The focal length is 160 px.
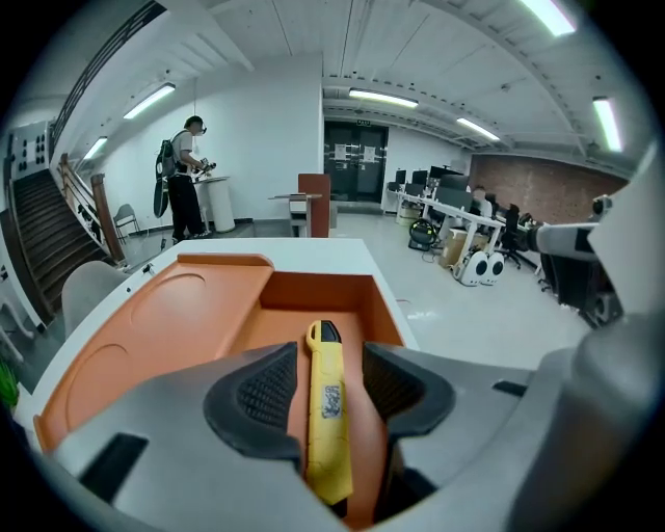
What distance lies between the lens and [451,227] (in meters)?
2.333

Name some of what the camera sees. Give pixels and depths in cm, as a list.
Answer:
- yellow utility knife [327, 407]: 9.3 cm

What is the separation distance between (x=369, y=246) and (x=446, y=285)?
1236 mm

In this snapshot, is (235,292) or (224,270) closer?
(235,292)

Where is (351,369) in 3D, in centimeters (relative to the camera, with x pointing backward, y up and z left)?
(-14.2, -10.5, -2.0)

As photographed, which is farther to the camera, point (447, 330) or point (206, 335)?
point (447, 330)

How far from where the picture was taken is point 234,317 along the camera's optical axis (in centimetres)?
10.2

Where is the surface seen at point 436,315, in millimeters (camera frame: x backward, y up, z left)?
(-1212, -433, -929)

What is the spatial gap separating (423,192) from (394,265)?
1.790 m

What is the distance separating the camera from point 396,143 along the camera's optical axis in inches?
143.96

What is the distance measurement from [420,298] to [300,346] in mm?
1557

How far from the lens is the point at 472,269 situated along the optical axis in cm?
146.1

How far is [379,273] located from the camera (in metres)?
0.301

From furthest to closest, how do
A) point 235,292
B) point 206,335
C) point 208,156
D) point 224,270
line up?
1. point 208,156
2. point 224,270
3. point 235,292
4. point 206,335

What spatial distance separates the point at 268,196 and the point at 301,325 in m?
2.480

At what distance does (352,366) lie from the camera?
0.145m

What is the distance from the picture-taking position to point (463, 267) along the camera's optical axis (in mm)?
1558

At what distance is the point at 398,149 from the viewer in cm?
372.4
